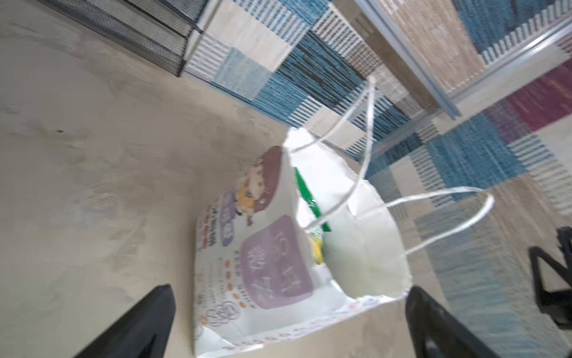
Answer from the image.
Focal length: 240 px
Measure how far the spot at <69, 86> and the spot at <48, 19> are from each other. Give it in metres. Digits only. 0.141
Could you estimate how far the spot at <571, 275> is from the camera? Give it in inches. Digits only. 11.7
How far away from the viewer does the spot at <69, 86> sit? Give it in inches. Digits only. 15.2
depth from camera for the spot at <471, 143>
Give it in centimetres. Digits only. 75.7
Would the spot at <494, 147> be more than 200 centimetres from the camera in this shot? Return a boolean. false
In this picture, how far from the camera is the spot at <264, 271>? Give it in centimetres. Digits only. 23.7
